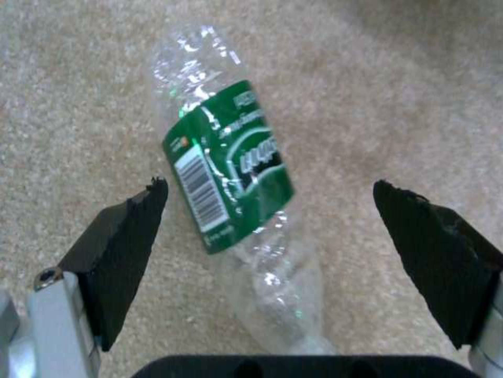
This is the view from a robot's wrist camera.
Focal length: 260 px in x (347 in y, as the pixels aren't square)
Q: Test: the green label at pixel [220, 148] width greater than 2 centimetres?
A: Yes.
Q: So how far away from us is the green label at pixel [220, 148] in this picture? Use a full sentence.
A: The green label at pixel [220, 148] sits 12.9 centimetres from the camera.
